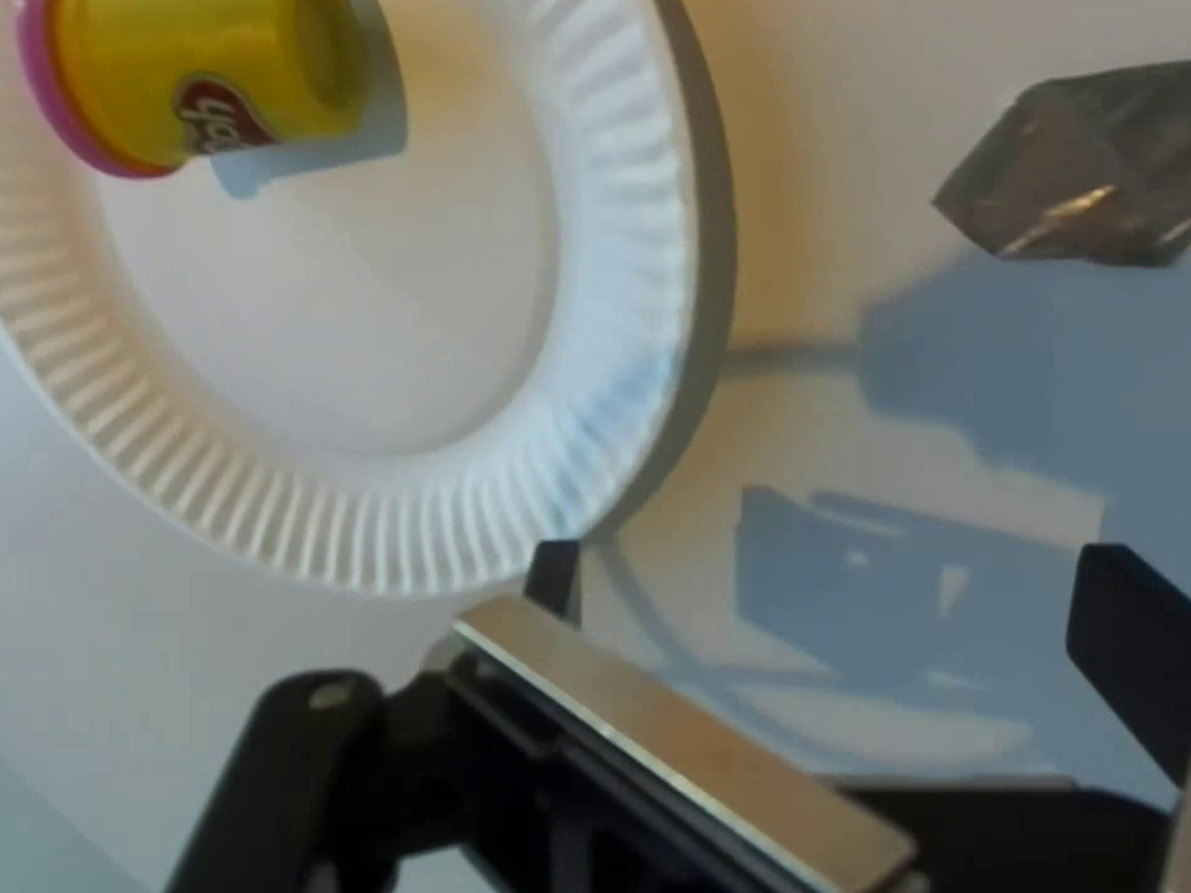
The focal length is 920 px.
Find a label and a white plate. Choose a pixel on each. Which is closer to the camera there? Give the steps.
Label: at (225, 128), depth ~ 19.9 cm
White plate: at (353, 348), depth ~ 25.9 cm
Depths: 19.9 < 25.9
Closer: label
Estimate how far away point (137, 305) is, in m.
0.274
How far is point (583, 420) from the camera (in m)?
0.235
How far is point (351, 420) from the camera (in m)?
0.270
